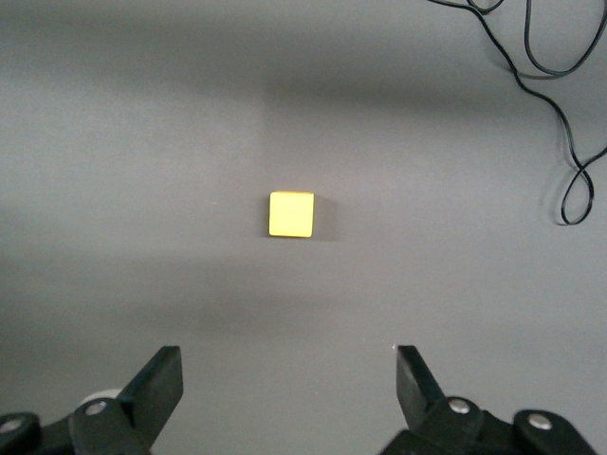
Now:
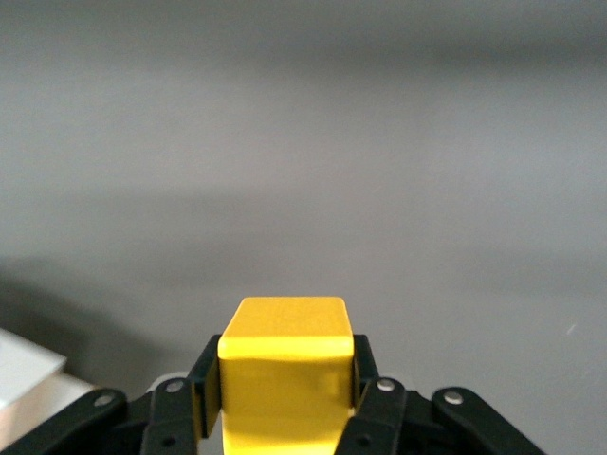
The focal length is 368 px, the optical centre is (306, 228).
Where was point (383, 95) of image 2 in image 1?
[218, 117]
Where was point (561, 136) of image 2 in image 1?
[369, 164]
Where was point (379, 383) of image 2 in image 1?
on the gripper
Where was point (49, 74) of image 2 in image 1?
out of view
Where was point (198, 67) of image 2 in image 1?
[57, 80]
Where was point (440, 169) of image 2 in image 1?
[268, 186]
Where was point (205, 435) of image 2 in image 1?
on the gripper
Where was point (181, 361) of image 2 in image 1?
[15, 371]
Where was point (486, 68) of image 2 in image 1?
[304, 102]
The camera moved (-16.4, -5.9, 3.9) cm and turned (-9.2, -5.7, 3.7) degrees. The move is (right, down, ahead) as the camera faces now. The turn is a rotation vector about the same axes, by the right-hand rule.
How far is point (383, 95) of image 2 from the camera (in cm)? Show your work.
Same point in image 1: (218, 117)
Lens distortion: small
Corrected for the turn = (218, 117) rotated by (9.2, 5.7, -3.7) degrees = (243, 57)
Disparity in x = 243 - 383 = -140 px
Pixels from centre = 243 - 306 = -63 px
Depth = (focal length * move right - pixels from centre * move ahead) / disparity = (368 * (-16.4) - (-63) * 3.9) / (-140) = (-6035.2 - (-245.7)) / (-140) = -5789.5 / (-140) = 41.4 cm
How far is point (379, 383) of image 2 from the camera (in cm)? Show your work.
Same point in image 1: it moves with the camera, so can't triangulate
Depth: about 11.8 cm
